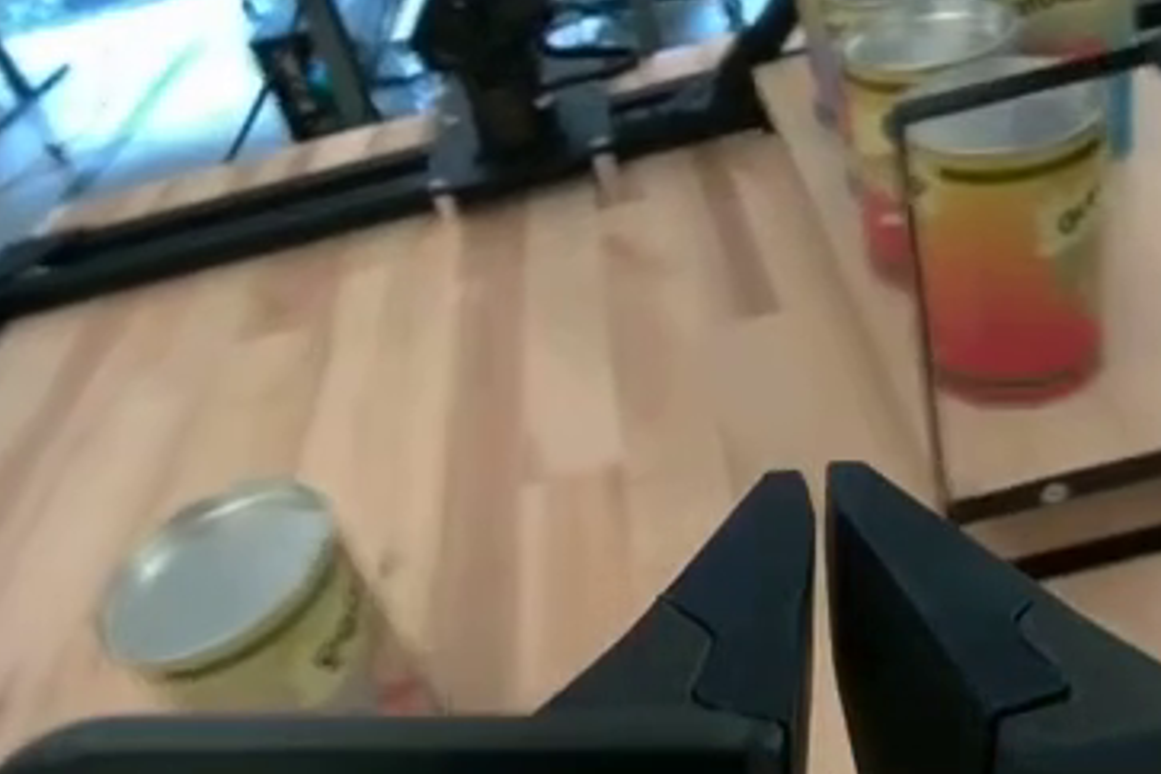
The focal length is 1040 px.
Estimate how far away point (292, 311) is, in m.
0.61
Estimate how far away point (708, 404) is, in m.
0.47
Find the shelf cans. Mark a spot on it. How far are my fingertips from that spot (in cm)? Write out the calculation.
Where the fingertips would meet: at (809, 510), depth ≈ 11.0 cm
Shelf cans: at (1009, 225), depth ≈ 31.4 cm
Forward = object depth - fingertip depth = 31.4 - 11.0 = 20.4 cm
Right of the fingertips ≈ 7.9 cm
Down from the fingertips ≈ -5.1 cm
Distance = sqrt(forward^2 + right^2 + down^2) = sqrt(20.4^2 + 7.9^2 + (-5.1)^2) = 22.5 cm
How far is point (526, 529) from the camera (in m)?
0.42
